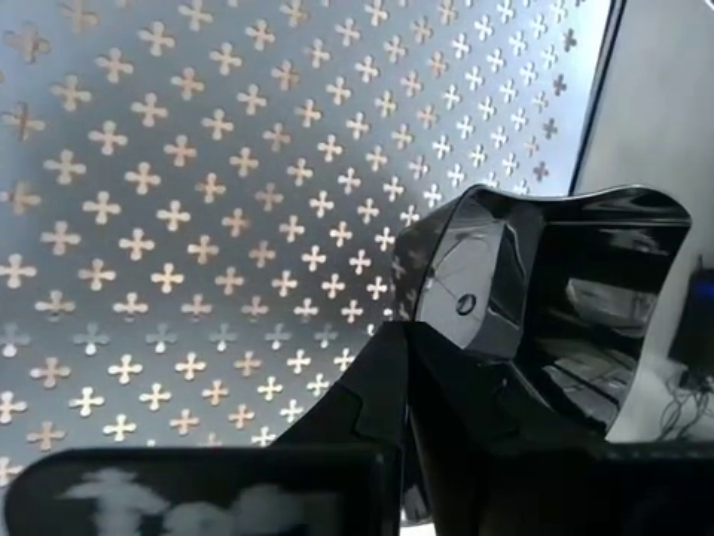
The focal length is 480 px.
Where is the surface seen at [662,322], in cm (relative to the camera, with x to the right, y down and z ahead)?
(138.7, 24.6, 213.5)

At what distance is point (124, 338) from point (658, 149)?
2142 mm

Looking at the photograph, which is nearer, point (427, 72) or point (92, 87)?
point (92, 87)

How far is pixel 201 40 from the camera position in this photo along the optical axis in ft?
0.381

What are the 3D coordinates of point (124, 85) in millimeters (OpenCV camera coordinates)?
(-53, -42, 110)

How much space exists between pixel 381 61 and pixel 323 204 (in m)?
0.045

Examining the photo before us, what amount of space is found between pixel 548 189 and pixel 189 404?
0.148 m

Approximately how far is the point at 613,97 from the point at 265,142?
183.3 centimetres

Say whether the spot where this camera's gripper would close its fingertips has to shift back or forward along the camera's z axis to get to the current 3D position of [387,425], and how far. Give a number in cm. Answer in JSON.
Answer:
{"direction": "back", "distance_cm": 4.6}

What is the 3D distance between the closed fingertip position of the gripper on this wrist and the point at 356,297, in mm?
48

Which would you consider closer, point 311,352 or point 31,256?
point 31,256

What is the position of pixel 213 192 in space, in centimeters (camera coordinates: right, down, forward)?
(-3.7, -1.9, 12.5)

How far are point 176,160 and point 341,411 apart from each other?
8.2 centimetres

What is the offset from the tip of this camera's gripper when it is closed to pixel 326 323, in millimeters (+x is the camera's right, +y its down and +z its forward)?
(-23, -1, 42)

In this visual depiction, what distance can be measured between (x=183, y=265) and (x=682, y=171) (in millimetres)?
2304

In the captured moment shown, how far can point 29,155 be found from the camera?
0.104 metres

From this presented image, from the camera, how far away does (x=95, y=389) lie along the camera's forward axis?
0.121 metres

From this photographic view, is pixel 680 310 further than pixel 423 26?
Yes

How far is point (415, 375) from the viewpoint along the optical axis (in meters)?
0.092

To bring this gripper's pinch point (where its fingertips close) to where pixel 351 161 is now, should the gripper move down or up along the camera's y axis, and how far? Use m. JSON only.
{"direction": "up", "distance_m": 0.050}

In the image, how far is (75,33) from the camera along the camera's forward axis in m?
0.104

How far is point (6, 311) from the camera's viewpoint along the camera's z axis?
0.108 meters

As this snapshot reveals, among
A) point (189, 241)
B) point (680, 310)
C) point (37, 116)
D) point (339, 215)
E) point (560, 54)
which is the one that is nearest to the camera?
point (37, 116)

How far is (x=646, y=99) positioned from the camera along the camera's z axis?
1712 mm

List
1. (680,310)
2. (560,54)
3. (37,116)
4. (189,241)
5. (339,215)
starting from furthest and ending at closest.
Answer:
(680,310) → (560,54) → (339,215) → (189,241) → (37,116)

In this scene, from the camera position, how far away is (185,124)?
118 mm

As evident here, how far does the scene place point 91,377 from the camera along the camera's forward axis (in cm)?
12.0
